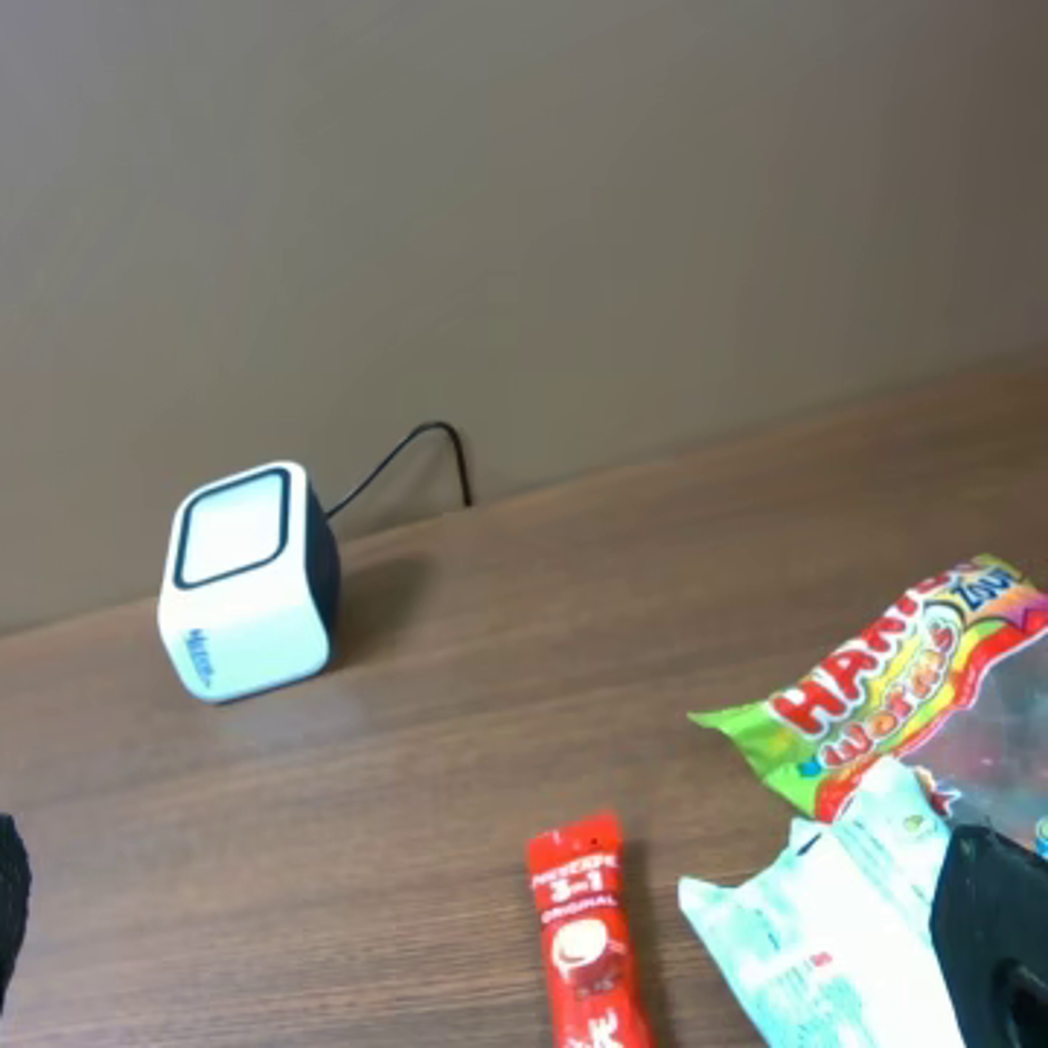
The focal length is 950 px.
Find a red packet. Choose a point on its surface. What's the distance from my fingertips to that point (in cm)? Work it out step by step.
Where the fingertips would meet: at (477, 868), depth ≈ 9.5 cm
Red packet: at (577, 877), depth ≈ 31.3 cm
Forward = object depth - fingertip depth = 31.3 - 9.5 = 21.8 cm
Right of the fingertips ≈ 3.3 cm
Down from the fingertips ≈ 8.3 cm
Straight-line distance = sqrt(forward^2 + right^2 + down^2) = sqrt(21.8^2 + 3.3^2 + 8.3^2) = 23.6 cm
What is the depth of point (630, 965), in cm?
27.9
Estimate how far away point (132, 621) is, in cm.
68.3
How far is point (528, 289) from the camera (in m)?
0.582
